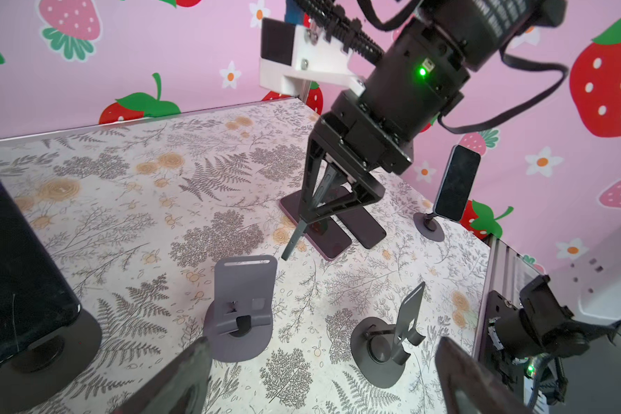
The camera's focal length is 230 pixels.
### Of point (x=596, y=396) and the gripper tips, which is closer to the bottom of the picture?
point (x=596, y=396)

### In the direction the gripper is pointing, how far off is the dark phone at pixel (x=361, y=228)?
0.329 m

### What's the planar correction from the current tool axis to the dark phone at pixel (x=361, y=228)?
right: 0.067 m, down: 0.144 m

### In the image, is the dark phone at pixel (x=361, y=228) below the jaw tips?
no

